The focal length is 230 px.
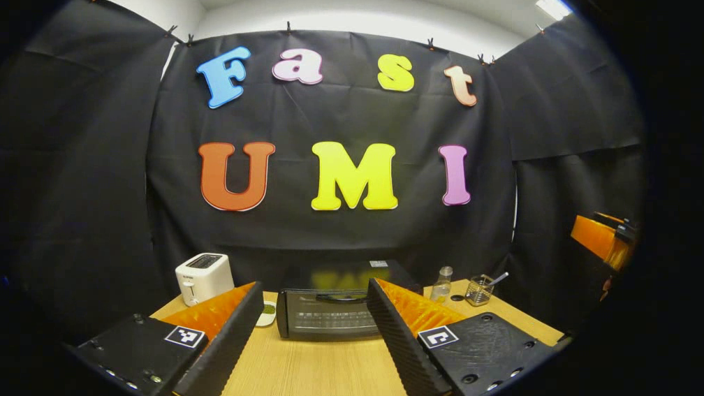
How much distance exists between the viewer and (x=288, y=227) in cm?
76.1

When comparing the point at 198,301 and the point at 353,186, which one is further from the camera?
the point at 353,186

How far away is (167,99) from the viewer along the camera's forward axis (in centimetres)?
59.1

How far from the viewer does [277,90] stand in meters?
0.763

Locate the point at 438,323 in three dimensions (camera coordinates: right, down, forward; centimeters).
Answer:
(4.3, 6.6, 8.4)

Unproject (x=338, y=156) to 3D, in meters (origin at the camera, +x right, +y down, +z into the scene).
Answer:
(-0.048, -0.173, 0.813)

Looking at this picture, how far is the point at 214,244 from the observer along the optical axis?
70.5 centimetres

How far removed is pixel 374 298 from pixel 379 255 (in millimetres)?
710

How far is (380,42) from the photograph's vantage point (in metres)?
0.843

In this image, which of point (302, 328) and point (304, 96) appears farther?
point (304, 96)

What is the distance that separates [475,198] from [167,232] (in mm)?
1316

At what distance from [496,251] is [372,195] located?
73.3cm

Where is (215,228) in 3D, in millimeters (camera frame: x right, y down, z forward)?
(-498, 137, 707)

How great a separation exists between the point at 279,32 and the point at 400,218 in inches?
44.06

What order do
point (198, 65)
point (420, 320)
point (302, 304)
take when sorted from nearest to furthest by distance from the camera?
1. point (420, 320)
2. point (302, 304)
3. point (198, 65)

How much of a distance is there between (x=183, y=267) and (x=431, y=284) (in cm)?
92.3

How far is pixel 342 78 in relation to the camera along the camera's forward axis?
0.812m

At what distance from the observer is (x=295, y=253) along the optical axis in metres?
0.761

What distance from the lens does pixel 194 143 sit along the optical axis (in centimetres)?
68.0

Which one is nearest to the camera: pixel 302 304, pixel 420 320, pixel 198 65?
pixel 420 320

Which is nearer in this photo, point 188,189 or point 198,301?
point 198,301

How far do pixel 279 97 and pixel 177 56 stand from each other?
60.2 centimetres

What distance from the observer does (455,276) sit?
0.884 m
